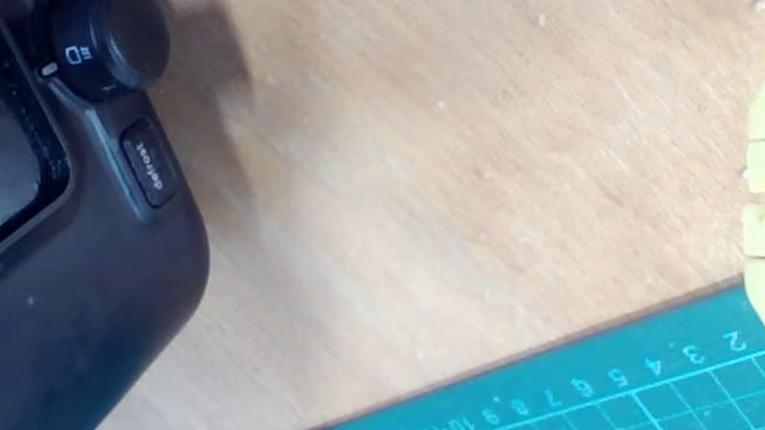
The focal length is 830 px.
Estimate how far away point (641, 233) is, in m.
0.330
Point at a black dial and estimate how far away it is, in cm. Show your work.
Position in the image: (106, 16)
Opposite edges: (50, 33), (168, 49)
Span in pixels = sqrt((168 - 50)**2 + (49 - 33)**2) = 119 px
Physical span ~ 4.3 cm
Depth = focal length * physical span / span in pixels = 830 * 4.3 / 119 = 30.0 cm
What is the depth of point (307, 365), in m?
0.429
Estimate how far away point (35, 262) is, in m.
0.283
